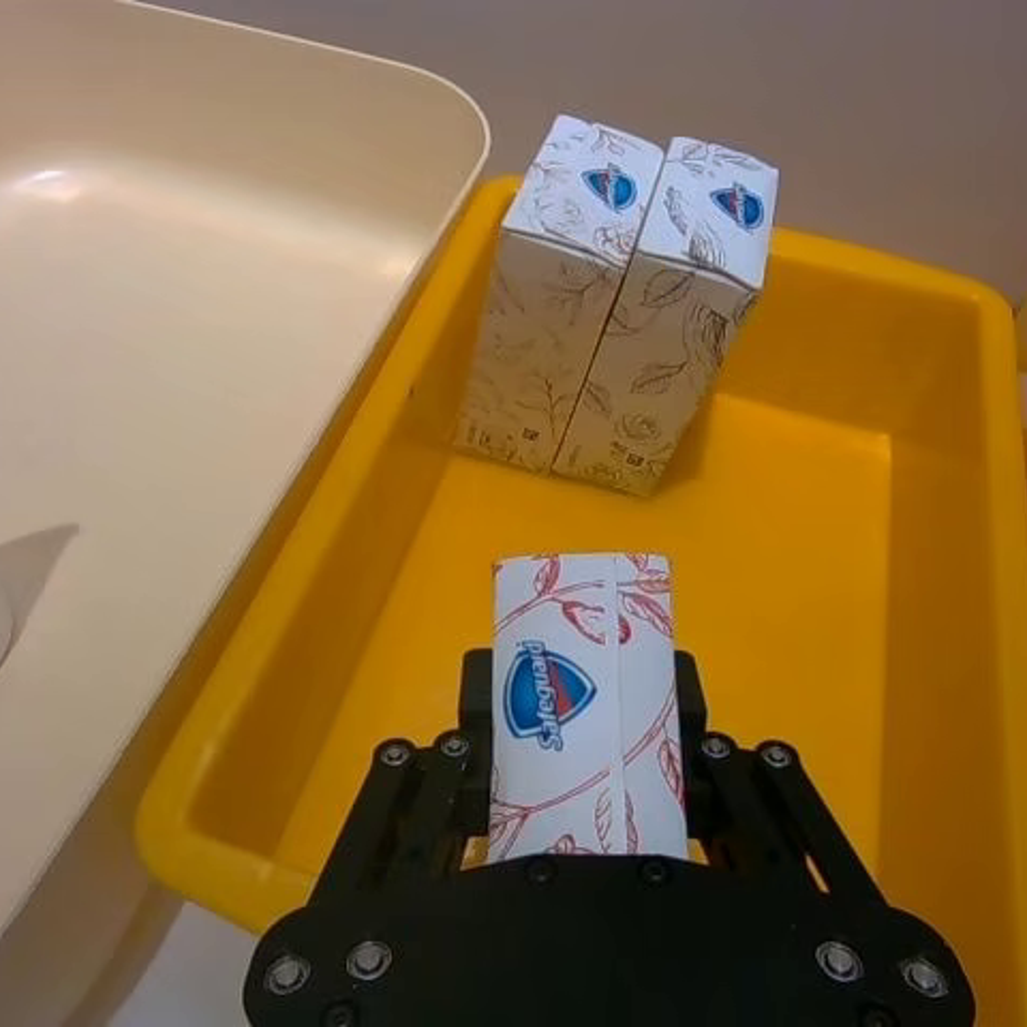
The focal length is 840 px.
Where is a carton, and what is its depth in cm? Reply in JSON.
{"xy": [692, 283], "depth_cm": 22.1}
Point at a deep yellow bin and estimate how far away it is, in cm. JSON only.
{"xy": [839, 514], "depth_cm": 30.1}
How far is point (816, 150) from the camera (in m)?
0.31
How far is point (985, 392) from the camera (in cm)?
24.8
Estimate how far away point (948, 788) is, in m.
0.20
